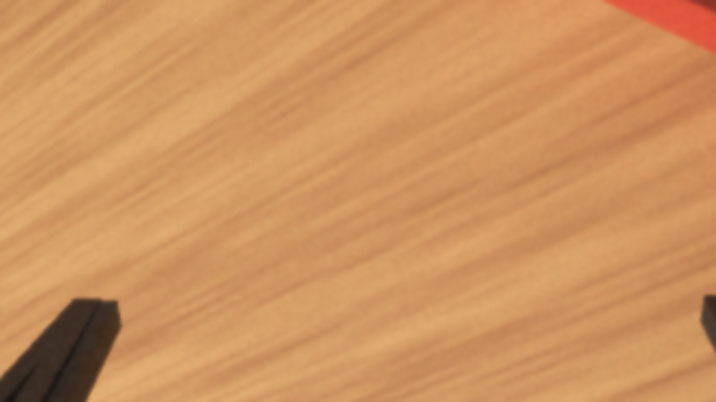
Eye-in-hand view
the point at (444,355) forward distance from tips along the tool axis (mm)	16
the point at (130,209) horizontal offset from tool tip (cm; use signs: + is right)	-5.4
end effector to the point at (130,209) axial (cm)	4.2
